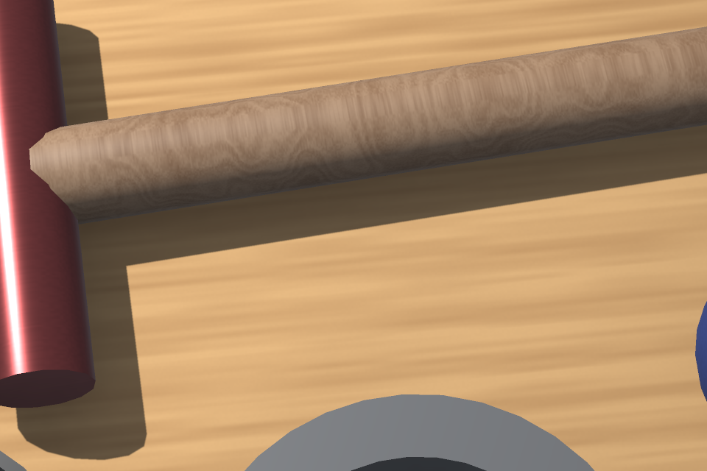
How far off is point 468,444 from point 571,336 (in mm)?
50

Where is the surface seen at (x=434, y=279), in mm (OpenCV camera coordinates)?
(20, 11, 412)

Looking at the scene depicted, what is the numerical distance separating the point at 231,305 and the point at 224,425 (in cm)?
3.1

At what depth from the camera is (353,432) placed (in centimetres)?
37.2

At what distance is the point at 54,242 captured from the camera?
0.392 m

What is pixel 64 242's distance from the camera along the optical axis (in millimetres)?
395

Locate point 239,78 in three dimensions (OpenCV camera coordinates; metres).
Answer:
(-0.031, -0.042, 0.435)

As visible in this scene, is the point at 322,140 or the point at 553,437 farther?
the point at 322,140

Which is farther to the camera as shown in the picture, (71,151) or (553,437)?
(71,151)

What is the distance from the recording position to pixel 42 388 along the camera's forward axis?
1.273 feet

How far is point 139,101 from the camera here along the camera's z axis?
0.433 meters

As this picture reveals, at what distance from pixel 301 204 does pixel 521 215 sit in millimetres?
57

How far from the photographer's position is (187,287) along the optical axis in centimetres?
41.2

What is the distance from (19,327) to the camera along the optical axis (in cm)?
38.0

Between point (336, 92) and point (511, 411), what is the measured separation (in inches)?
3.55

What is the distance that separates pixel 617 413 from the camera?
0.398 meters

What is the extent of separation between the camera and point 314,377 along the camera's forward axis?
402mm

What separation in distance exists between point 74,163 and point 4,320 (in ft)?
0.141

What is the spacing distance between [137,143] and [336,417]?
8.5 cm

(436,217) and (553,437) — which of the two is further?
(436,217)

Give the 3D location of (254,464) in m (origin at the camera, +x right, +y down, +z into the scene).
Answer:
(-0.023, 0.052, 0.369)
